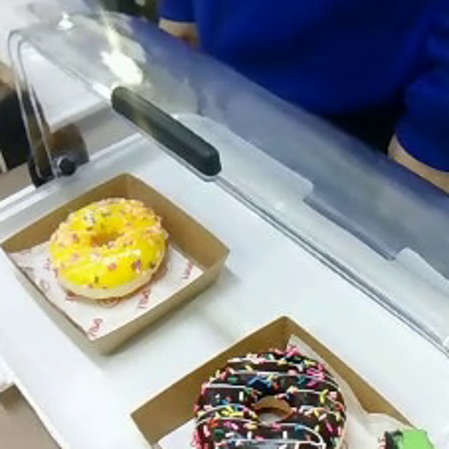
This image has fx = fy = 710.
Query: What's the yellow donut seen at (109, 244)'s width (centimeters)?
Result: Around 9.1 cm across.
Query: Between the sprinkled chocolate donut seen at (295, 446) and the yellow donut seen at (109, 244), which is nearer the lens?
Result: The sprinkled chocolate donut, it seems.
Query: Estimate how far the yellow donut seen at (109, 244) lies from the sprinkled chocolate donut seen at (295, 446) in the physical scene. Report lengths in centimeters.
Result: About 22.7 cm apart.
